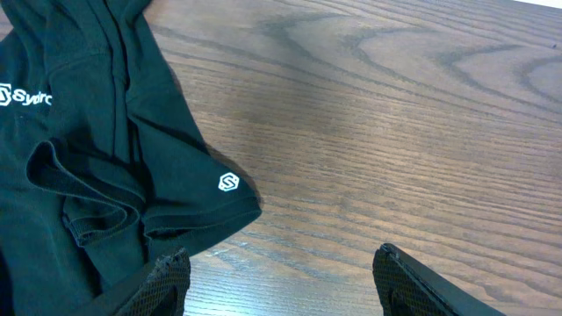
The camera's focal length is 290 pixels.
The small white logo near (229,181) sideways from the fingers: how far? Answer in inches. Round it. Left by 2 in
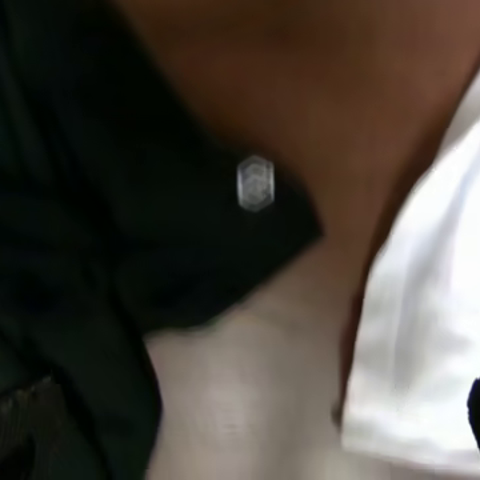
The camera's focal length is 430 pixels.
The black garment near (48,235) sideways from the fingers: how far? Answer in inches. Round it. Left by 4 in
